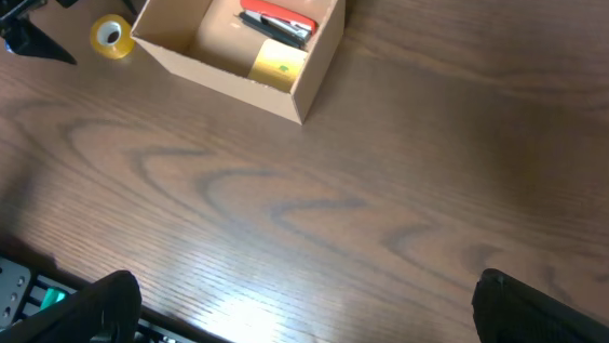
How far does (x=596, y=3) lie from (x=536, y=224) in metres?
0.284

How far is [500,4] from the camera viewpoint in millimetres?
438

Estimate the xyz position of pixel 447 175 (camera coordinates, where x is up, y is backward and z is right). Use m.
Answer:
(-0.005, -0.410, 0.167)

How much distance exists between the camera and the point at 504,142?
16.15 inches

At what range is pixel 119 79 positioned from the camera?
0.467 m

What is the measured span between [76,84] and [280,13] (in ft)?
0.968

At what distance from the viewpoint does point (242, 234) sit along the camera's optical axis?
1.377 ft

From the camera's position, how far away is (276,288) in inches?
16.01

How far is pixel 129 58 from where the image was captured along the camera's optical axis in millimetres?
470

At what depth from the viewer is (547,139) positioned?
0.406 metres

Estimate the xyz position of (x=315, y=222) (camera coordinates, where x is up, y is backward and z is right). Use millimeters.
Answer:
(-60, -415, 13)

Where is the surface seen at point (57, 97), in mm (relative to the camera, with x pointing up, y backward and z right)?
(100, -470, -337)

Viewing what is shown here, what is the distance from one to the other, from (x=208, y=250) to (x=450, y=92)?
1.146ft

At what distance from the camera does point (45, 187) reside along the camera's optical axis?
45.1 centimetres

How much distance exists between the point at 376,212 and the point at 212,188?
0.658 ft

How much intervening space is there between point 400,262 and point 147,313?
0.996ft

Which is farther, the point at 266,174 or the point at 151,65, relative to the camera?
the point at 151,65

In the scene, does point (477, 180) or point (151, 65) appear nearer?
point (477, 180)

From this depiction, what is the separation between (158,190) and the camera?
0.437 meters

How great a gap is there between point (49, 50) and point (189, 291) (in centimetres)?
31.2

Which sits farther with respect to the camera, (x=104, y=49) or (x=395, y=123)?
(x=104, y=49)
